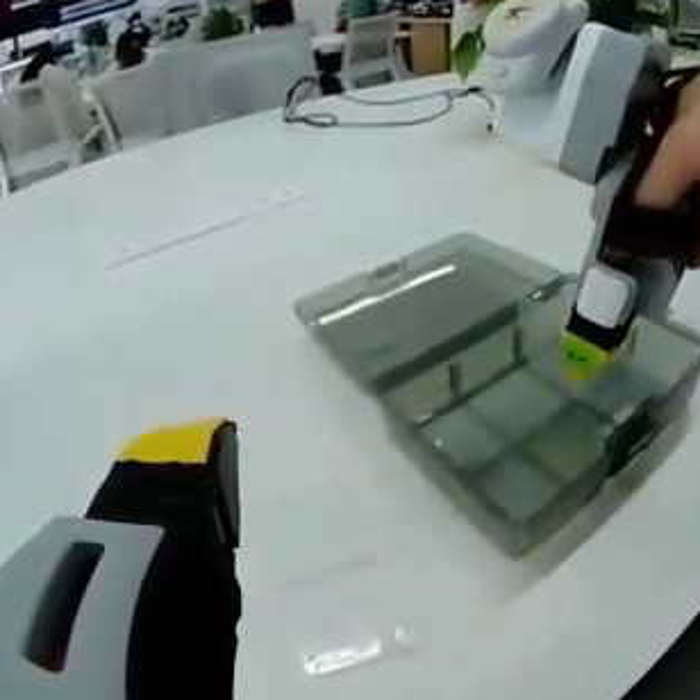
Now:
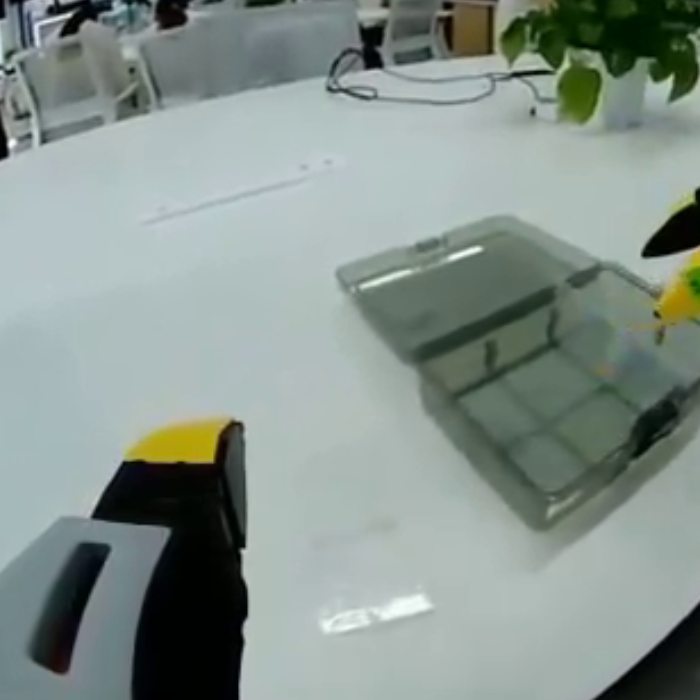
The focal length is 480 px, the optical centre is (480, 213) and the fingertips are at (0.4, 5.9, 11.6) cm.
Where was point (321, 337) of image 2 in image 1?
[283, 374]
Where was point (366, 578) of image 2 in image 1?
[347, 616]
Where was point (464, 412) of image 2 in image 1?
[430, 441]
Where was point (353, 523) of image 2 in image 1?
[330, 560]
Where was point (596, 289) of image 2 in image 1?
[560, 302]
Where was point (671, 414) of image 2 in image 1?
[648, 426]
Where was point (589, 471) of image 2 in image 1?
[563, 493]
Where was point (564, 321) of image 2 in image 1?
[530, 338]
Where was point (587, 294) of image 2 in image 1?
[550, 308]
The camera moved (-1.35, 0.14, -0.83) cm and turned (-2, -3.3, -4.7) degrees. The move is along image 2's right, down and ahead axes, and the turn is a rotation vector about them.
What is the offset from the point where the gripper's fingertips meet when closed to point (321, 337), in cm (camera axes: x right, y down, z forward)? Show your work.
Same point in image 1: (283, 374)
Lens distortion: too large to triangulate
Estimated depth ≈ 32.0 cm
Right of the camera ≈ -11.3 cm
Down from the camera ≈ 8.8 cm
From the fingertips = (right, down, depth) - fingertips = (-11.3, 8.8, 32.0) - (0.4, 5.9, 11.6) = (-11.7, 2.9, 20.4) cm
Between the fingers? no
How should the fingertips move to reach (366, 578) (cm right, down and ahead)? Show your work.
Same point in image 1: (347, 616)
Lens distortion: too large to triangulate
Estimated depth ≈ 17.0 cm
Right of the camera ≈ -5.3 cm
Down from the camera ≈ 16.8 cm
From the fingertips = (right, down, depth) - fingertips = (-5.3, 16.8, 17.0) - (0.4, 5.9, 11.6) = (-5.7, 10.9, 5.4) cm
Between the fingers? no
